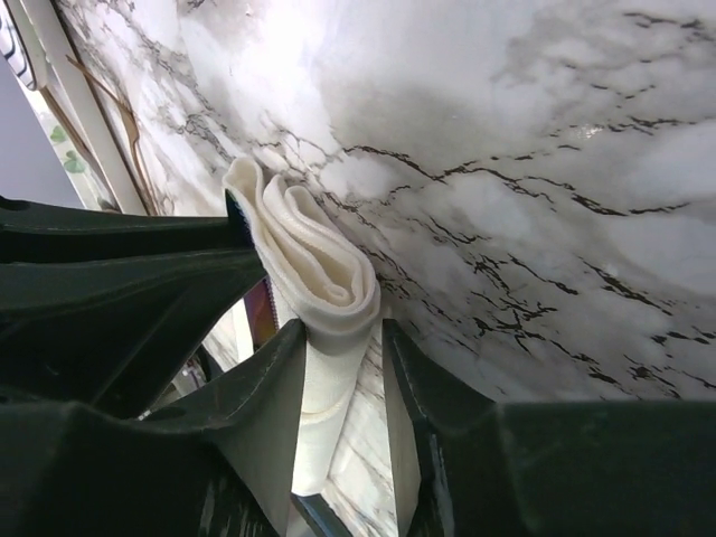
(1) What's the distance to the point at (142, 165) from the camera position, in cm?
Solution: 32.2 centimetres or so.
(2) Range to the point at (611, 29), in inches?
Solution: Somewhere near 2.5 inches.
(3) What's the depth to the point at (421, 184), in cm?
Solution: Approximately 11.0 centimetres.
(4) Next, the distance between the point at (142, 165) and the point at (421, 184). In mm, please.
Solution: Just about 281 millimetres.
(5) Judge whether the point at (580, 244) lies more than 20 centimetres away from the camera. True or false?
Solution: False
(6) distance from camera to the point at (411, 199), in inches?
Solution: Maybe 4.6 inches.
